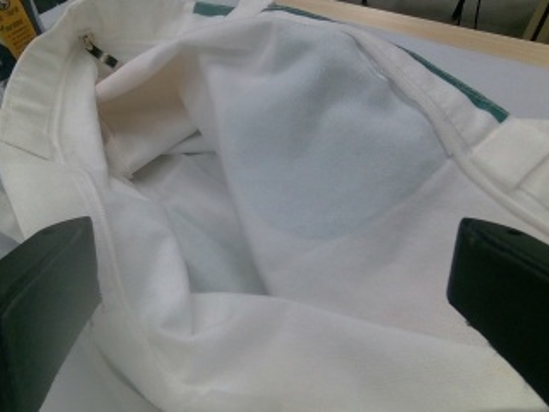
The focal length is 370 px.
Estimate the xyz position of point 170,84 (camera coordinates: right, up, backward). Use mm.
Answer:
(-68, 79, -237)

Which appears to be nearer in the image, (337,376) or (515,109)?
(337,376)

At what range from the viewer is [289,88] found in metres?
0.184

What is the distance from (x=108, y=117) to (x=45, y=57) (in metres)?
0.053

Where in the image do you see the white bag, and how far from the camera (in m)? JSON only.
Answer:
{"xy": [287, 172], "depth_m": 0.183}

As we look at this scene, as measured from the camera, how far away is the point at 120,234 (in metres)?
0.152

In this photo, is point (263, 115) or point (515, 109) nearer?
point (263, 115)

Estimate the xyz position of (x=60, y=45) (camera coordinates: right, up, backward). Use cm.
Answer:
(-13.4, 10.1, -22.1)

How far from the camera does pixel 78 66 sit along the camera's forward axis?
228mm

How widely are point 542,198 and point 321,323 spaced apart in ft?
0.356

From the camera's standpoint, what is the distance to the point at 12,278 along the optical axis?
60 mm

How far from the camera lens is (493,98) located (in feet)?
0.963

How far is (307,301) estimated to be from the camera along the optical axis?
0.560 ft

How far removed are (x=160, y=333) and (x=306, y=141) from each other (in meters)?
0.108

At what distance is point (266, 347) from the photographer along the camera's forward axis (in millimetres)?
146

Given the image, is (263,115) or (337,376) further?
(263,115)

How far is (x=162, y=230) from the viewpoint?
0.556 ft

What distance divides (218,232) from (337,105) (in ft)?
0.350
